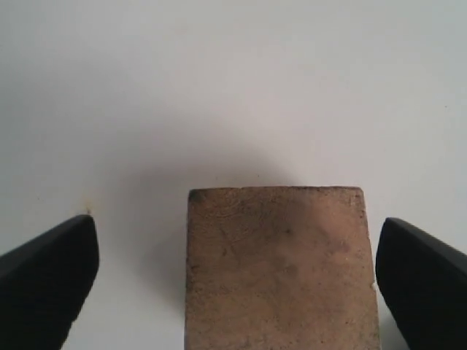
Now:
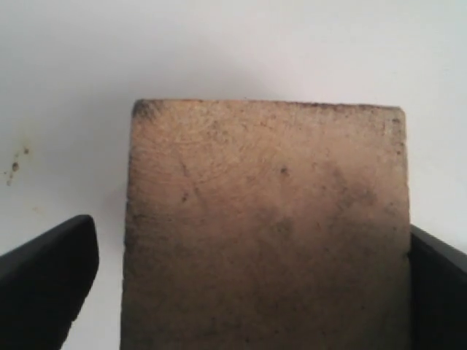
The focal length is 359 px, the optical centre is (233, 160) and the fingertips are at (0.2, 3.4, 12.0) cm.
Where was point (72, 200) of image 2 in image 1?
[126, 249]
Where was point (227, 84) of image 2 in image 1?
[243, 160]
